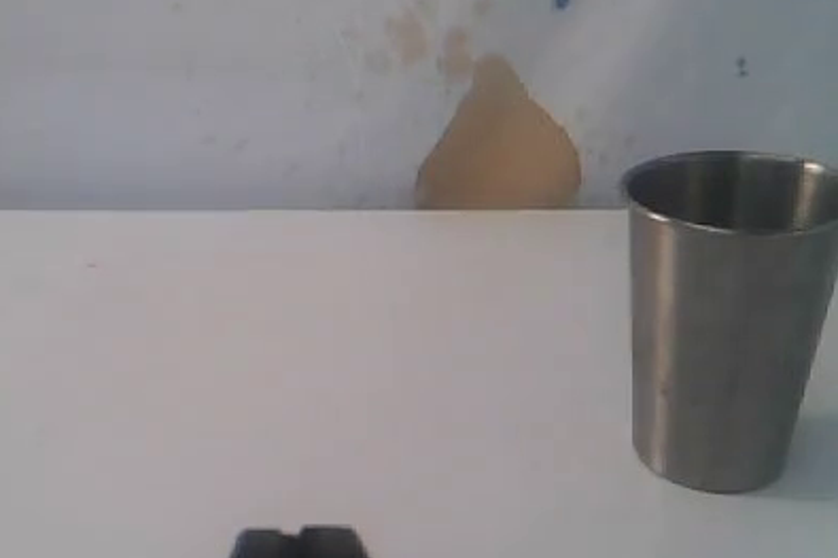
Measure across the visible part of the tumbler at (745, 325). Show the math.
True size ≈ 14.2 cm
Opposite edges: (745, 153), (745, 491)
Size in pixels = 491 − 153 = 338 px
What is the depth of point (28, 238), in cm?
71.9
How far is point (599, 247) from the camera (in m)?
0.665
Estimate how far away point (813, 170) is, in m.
0.427
